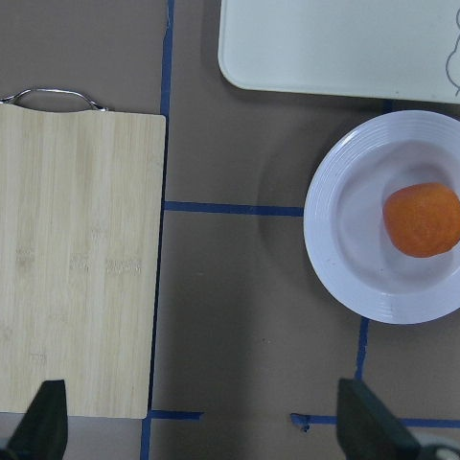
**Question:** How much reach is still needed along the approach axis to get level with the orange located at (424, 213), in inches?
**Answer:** Still 10.5 inches.

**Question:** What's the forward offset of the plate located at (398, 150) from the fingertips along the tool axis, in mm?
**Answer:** About 314 millimeters along the axis.

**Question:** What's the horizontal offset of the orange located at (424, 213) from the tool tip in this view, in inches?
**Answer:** That's 9.3 inches to the right.

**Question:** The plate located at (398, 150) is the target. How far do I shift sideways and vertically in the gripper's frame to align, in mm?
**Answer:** It's 233 millimeters to the right and 109 millimeters up in the gripper's frame.

